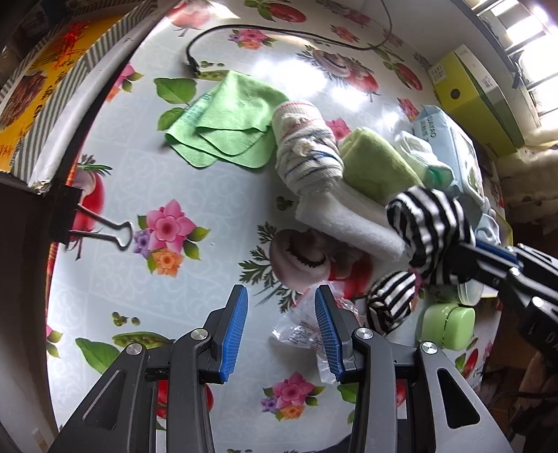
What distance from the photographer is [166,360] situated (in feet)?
0.21

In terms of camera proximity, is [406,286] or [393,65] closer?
[406,286]

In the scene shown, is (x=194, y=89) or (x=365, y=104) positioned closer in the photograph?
(x=194, y=89)

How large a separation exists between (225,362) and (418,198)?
0.423 feet

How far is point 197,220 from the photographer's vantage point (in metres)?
0.16

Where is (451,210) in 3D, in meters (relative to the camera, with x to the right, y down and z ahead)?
(0.100, -0.011, 0.101)

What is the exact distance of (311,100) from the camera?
20.9cm

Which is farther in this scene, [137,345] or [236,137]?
[236,137]

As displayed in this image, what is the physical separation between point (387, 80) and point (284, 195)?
27.3cm

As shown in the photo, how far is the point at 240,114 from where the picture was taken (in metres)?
0.18

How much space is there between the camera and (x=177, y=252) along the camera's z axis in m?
0.16

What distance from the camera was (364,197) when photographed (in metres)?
0.19

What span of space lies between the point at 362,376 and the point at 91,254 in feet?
0.65

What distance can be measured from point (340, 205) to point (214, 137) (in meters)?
0.12

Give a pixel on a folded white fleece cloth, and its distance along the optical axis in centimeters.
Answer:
[348, 220], 17.3 centimeters

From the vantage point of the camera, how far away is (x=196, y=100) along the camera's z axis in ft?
0.57

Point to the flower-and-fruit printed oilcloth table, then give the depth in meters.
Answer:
[154,166], 0.158 meters

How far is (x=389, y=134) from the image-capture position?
0.24 metres

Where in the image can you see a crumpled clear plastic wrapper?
(299, 325)

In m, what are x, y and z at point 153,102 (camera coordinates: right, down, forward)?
(-0.118, -0.118, 0.162)
